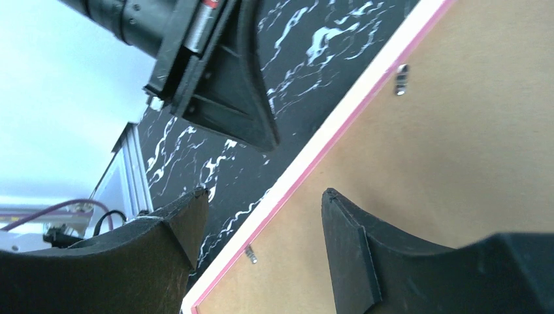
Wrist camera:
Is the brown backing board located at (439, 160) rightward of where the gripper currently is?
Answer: Yep
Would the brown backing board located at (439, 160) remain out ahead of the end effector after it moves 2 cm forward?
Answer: Yep
